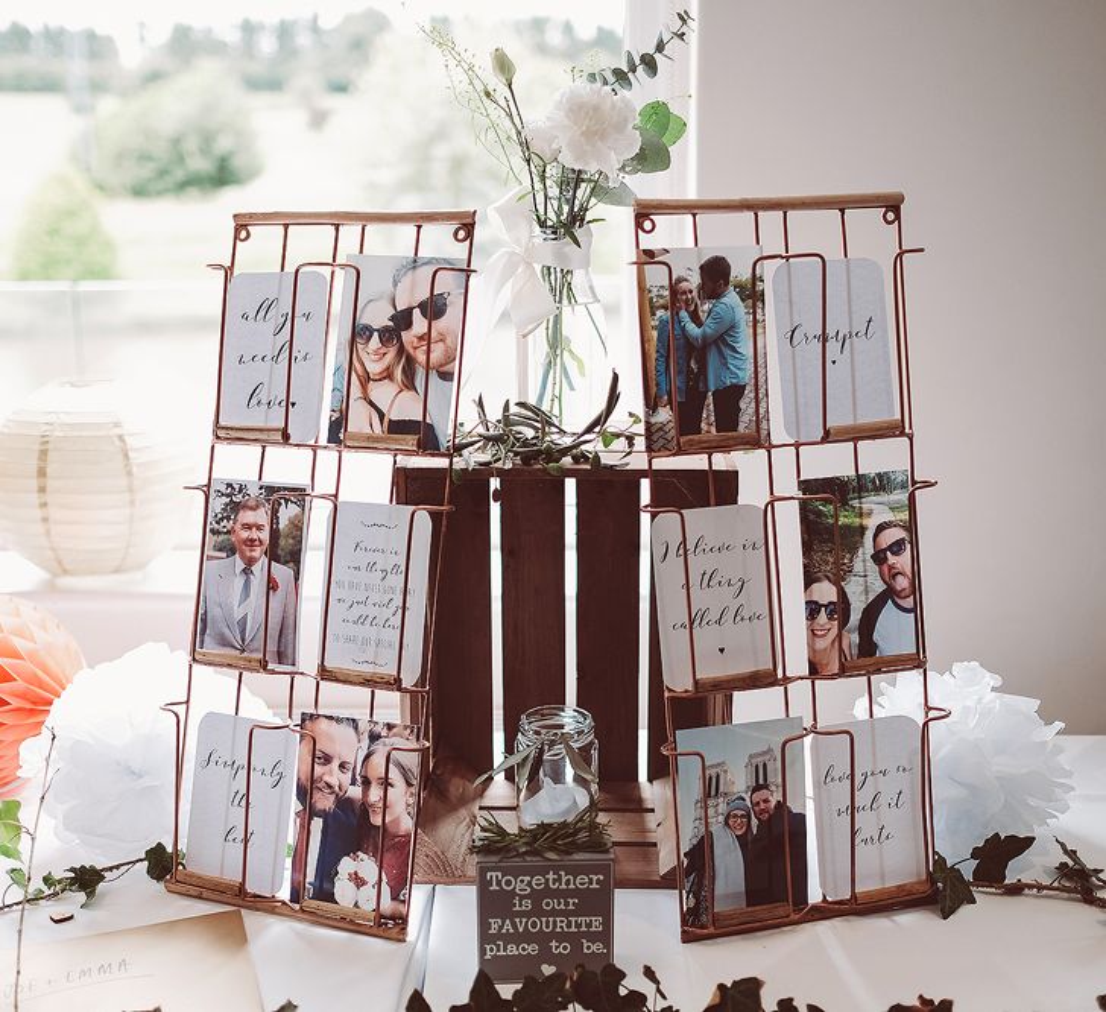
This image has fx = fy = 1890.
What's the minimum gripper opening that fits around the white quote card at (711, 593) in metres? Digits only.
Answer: 0.08
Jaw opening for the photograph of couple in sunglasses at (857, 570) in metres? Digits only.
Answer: 0.08
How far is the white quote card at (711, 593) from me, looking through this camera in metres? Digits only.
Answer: 1.40
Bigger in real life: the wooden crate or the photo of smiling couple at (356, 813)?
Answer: wooden crate
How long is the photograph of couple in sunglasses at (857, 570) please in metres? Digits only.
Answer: 0.14
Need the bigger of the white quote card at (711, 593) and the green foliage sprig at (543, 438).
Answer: green foliage sprig
